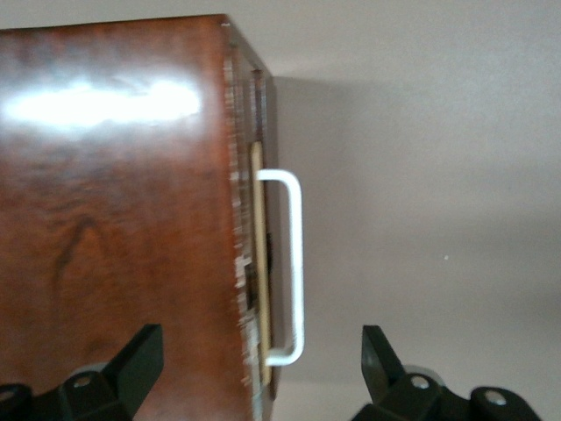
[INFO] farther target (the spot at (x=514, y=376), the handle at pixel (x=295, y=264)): spot at (x=514, y=376)
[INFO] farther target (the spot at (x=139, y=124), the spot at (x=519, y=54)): spot at (x=519, y=54)
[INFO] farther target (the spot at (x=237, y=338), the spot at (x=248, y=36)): spot at (x=248, y=36)
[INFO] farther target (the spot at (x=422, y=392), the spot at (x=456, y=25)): spot at (x=456, y=25)
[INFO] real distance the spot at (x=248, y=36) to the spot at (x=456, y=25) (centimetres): 22.4
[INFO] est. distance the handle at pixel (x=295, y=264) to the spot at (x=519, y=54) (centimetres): 32.8
